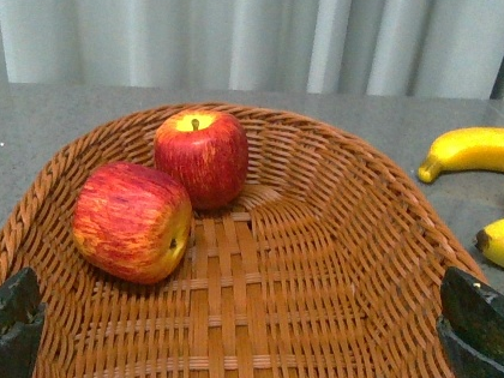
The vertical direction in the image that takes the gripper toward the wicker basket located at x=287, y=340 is down.
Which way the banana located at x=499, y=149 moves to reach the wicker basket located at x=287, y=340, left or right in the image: left.
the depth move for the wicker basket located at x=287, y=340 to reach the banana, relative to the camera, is farther
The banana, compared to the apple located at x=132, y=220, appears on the right side in the image.
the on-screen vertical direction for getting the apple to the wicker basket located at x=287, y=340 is down
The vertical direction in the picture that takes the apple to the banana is up.
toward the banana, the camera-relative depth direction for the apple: farther
